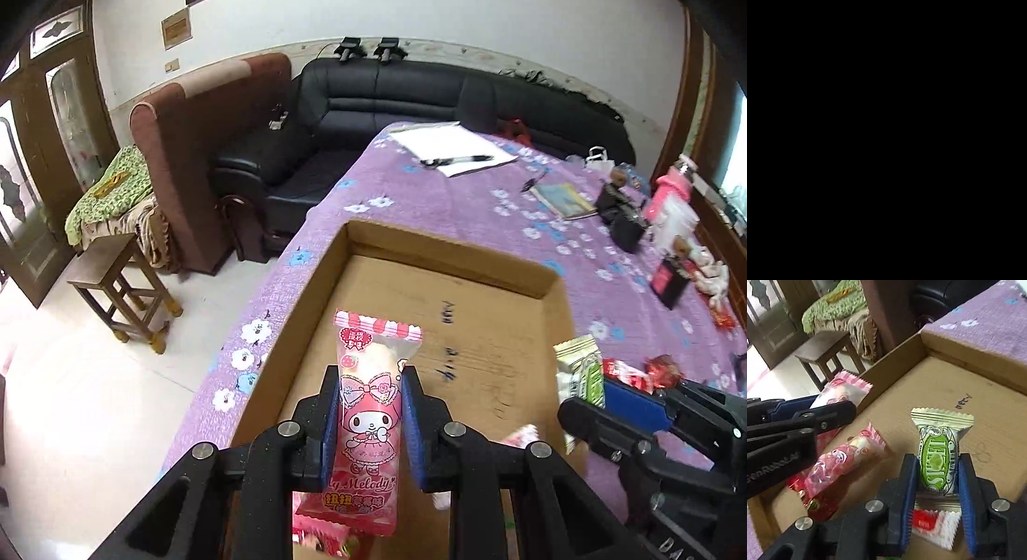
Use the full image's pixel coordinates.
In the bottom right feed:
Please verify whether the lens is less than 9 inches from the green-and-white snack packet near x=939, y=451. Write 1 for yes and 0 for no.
1
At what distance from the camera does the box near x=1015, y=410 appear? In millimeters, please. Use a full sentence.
In camera coordinates, the box near x=1015, y=410 has a depth of 205 millimeters.
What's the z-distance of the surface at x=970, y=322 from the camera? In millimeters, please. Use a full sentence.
The camera sees the surface at x=970, y=322 at a depth of 327 millimeters.
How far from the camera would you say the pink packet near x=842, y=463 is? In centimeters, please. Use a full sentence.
In this image, the depth of the pink packet near x=842, y=463 is roughly 22.3 centimeters.
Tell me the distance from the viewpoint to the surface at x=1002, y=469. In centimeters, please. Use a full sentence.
The surface at x=1002, y=469 lies at roughly 17.7 centimeters from the camera.
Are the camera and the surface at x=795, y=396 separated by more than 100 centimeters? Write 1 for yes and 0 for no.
1
